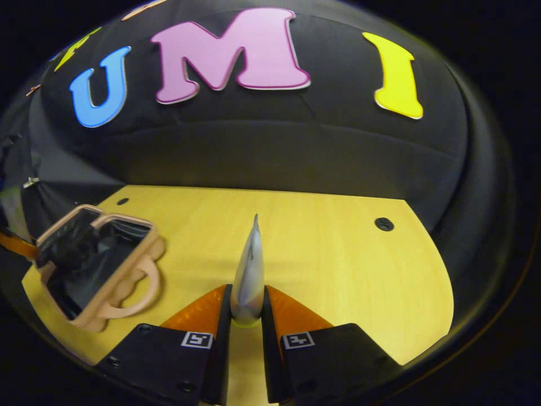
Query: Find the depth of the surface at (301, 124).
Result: approximately 38.2 centimetres
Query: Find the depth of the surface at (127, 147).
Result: approximately 44.1 centimetres
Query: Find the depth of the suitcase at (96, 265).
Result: approximately 24.8 centimetres
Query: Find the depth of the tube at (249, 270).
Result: approximately 10.0 centimetres
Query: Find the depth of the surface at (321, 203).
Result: approximately 48.3 centimetres
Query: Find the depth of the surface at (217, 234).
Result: approximately 38.1 centimetres
